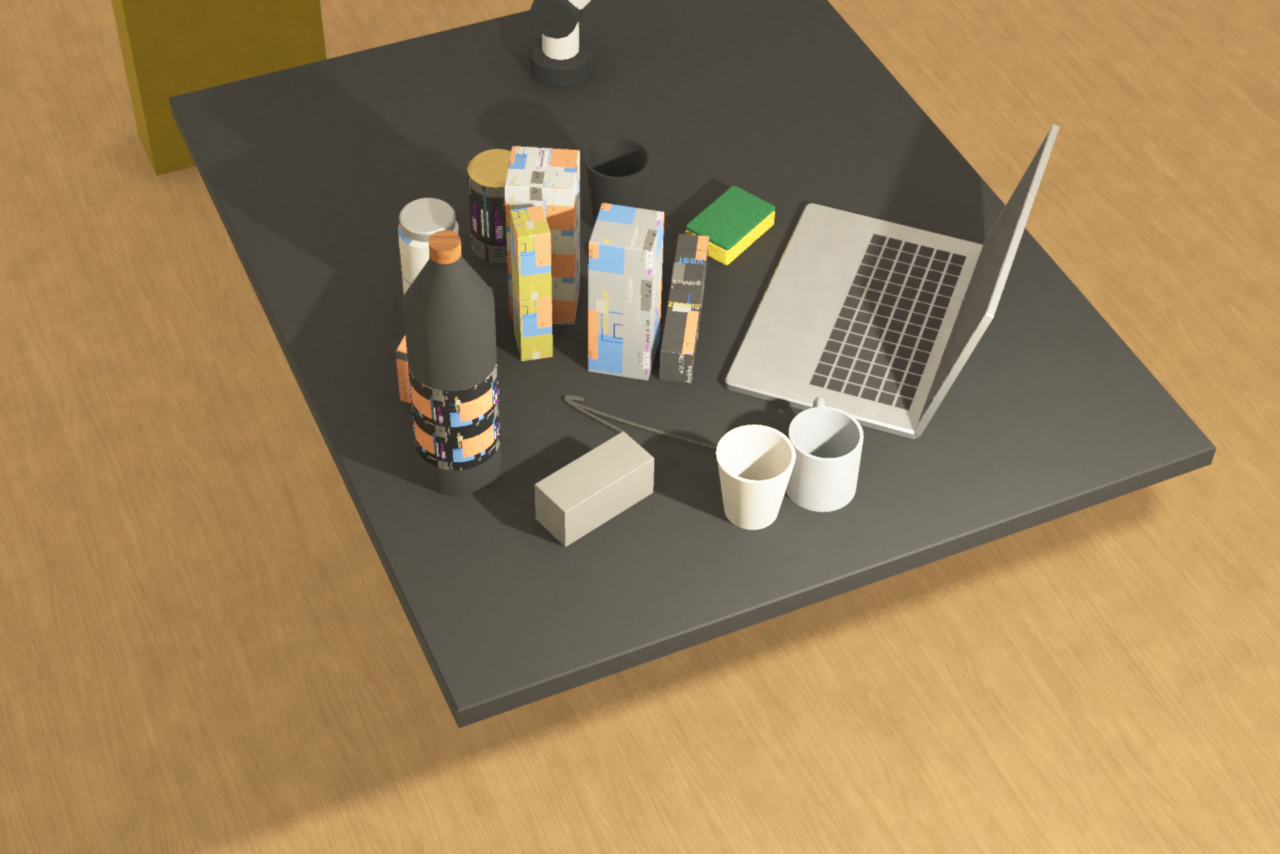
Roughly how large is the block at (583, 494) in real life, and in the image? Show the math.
Real span ≈ 13.0 cm
Edge pixels: (540, 521), (649, 454)
Span in the image = sqrt((649 - 540)^2 + (521 - 454)^2) = 128 px
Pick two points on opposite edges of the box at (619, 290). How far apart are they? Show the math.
Real span ≈ 7.4 cm
Edge pixels: (589, 290), (660, 292)
Span in the image = sqrt((660 - 589)^2 + (292 - 290)^2) = 71 px
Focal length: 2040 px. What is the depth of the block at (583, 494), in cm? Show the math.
Distance = focal length * real span / span in the image = 2040 * 13.0 / 128 = 207.2 cm
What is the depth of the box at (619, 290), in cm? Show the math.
Distance = focal length * real span / span in the image = 2040 * 7.4 / 71 = 212.6 cm
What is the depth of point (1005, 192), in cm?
367.4
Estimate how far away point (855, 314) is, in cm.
228.1
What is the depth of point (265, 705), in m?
2.871
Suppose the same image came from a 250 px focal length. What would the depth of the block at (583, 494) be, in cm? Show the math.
Distance = focal length * real span / span in the image = 250 * 13.0 / 128 = 25.4 cm
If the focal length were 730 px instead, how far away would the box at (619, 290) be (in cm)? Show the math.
Distance = focal length * real span / span in the image = 730 * 7.4 / 71 = 76.1 cm
